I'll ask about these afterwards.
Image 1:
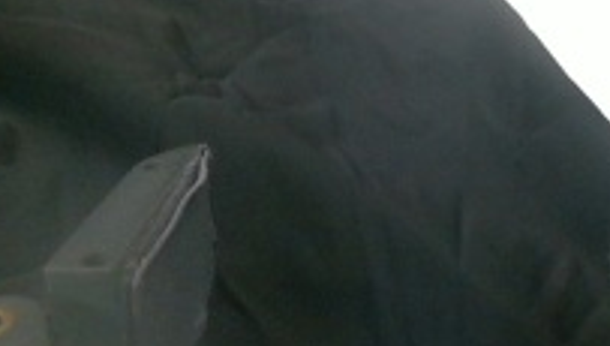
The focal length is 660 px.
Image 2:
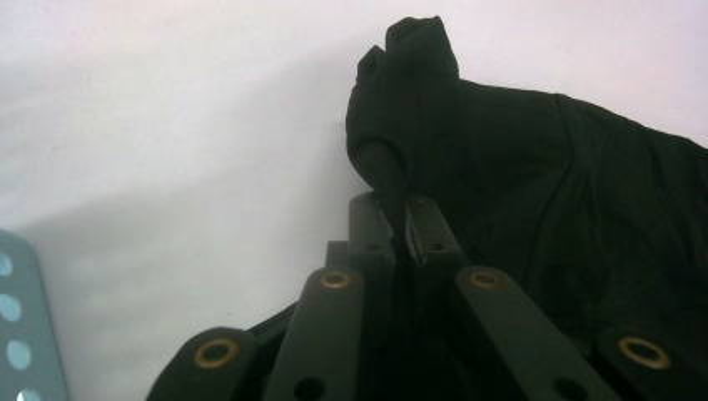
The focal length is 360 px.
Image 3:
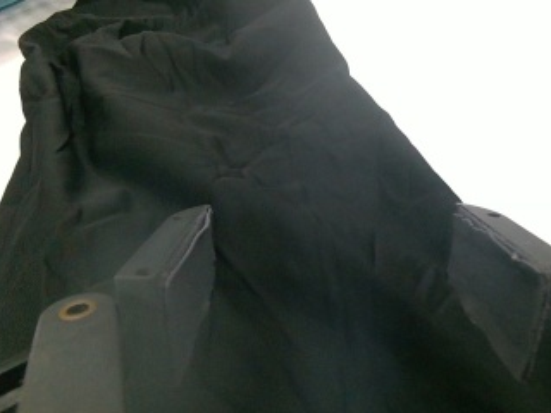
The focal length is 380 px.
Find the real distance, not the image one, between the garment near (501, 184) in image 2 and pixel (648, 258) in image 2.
83 mm
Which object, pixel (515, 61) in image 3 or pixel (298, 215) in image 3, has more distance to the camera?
pixel (515, 61) in image 3
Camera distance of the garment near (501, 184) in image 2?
175 mm
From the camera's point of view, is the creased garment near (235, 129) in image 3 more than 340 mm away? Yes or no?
no
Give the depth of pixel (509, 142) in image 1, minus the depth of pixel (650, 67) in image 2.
-75 mm
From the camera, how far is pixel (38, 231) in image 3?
178 mm
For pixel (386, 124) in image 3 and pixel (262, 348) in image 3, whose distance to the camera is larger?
pixel (386, 124) in image 3
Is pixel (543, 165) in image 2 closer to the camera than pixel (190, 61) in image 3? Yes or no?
yes
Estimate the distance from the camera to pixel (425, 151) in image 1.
154 mm
